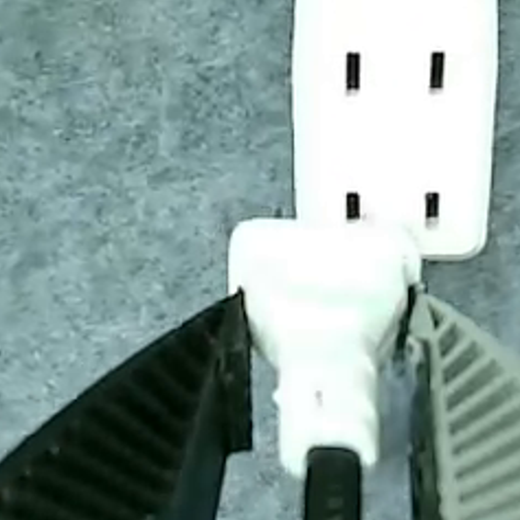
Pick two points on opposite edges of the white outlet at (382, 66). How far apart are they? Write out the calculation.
Actual size: about 3.0 cm
Endpoints: (292, 66), (496, 66)
Size in the image = 496 - 292 = 204 px
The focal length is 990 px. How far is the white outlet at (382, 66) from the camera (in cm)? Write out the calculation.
Distance from the camera = focal length * actual size / size in the image = 990 * 3.0 / 204 = 14.6 cm
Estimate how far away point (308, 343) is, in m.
0.124
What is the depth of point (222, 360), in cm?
12.1
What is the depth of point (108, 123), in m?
0.172
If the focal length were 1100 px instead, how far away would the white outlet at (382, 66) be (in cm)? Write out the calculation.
Distance from the camera = focal length * actual size / size in the image = 1100 * 3.0 / 204 = 16.2 cm
